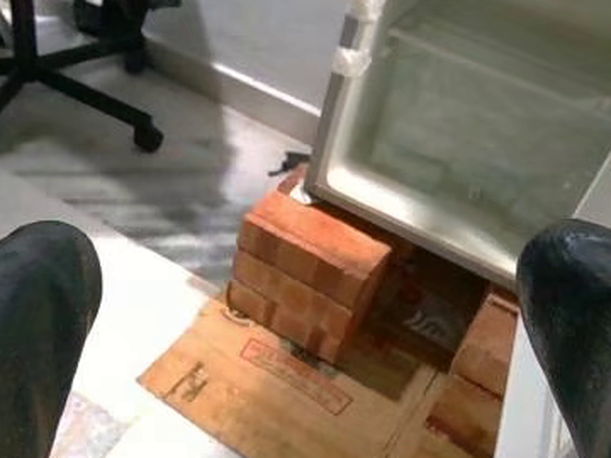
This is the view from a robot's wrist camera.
viewer distance to the spot at pixel (140, 26): 109.1 centimeters
the spot at pixel (270, 109) depth estimate: 147.8 centimeters
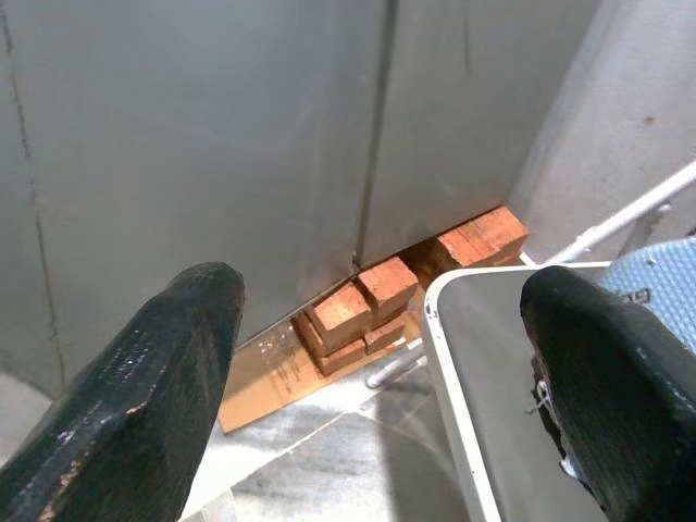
viewer distance to the spot at pixel (179, 62): 35.3 centimeters
the spot at pixel (45, 108) depth estimate: 31.8 centimeters
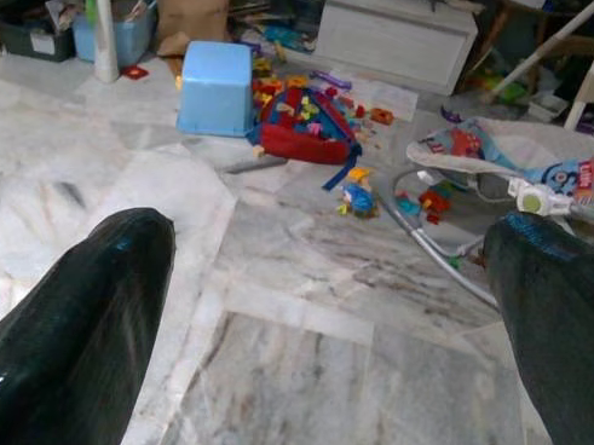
viewer distance to the spot at pixel (161, 392): 88.9 centimeters
the spot at pixel (557, 215) depth estimate: 104.3 centimeters
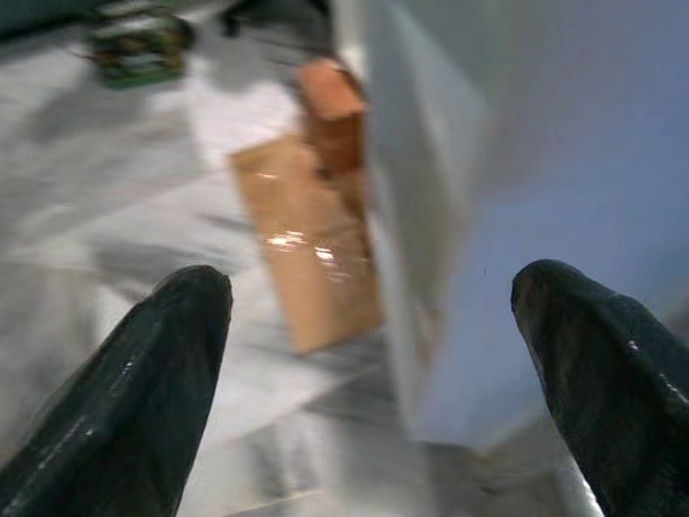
viewer distance to the spot at pixel (162, 414): 6.5 centimeters
the spot at pixel (296, 369) depth estimate: 83.2 centimeters
